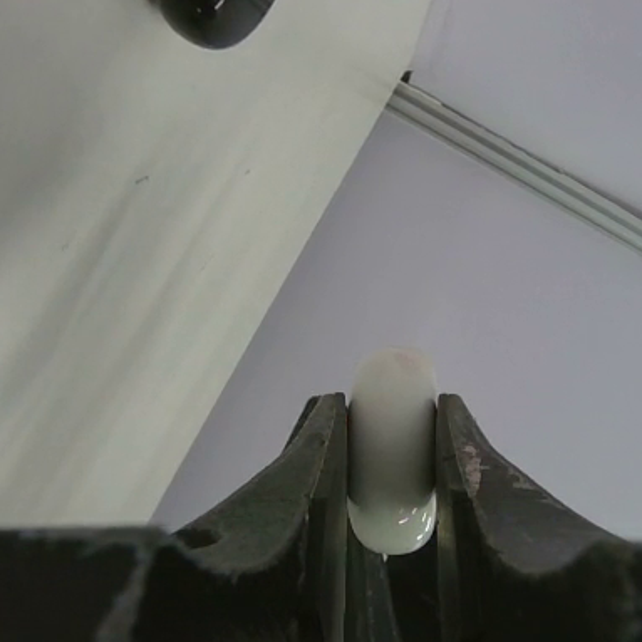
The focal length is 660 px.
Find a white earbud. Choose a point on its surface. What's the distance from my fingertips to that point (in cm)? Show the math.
Where the fingertips would meet: at (392, 408), depth: about 14.9 cm
White earbud: at (394, 393), depth: about 13.9 cm
Forward = object depth - fingertip depth = 13.9 - 14.9 = -1.0 cm
Right of the fingertips: about 0.1 cm
Down from the fingertips: about -0.4 cm
Straight-line distance = sqrt(forward^2 + right^2 + down^2) = sqrt((-1.0)^2 + 0.1^2 + (-0.4)^2) = 1.1 cm
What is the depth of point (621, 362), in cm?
83.0
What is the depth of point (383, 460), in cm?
13.6
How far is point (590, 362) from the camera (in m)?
0.824
